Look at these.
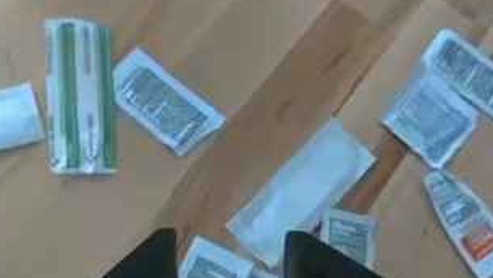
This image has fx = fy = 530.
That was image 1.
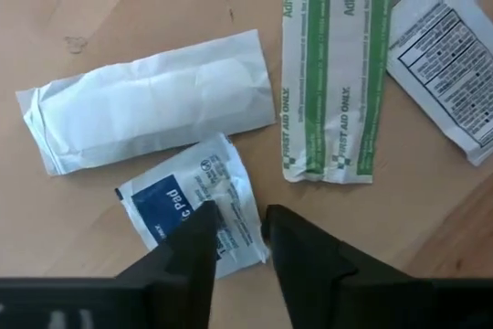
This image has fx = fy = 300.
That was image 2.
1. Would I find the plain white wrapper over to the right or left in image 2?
Left.
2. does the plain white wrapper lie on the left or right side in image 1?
Right.
